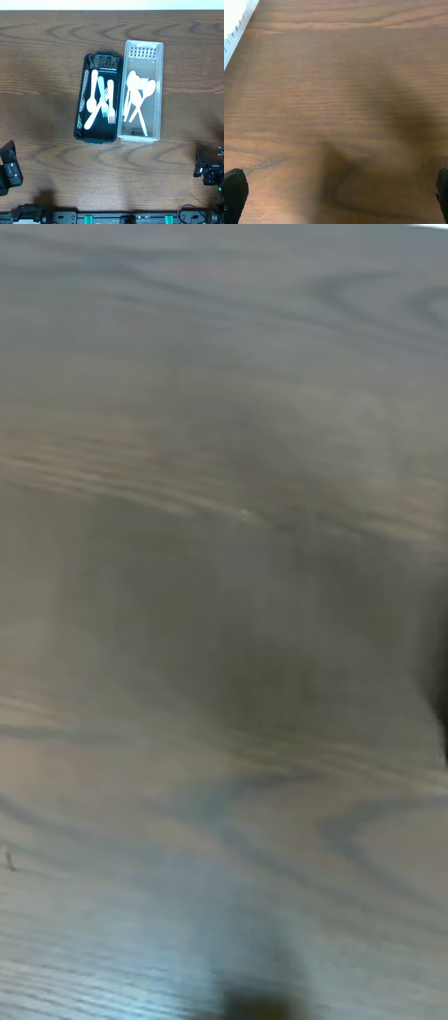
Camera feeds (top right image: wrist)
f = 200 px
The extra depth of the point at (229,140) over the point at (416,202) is 41 millimetres.
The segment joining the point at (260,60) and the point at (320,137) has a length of 137 millimetres.
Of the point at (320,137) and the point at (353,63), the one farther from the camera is the point at (353,63).
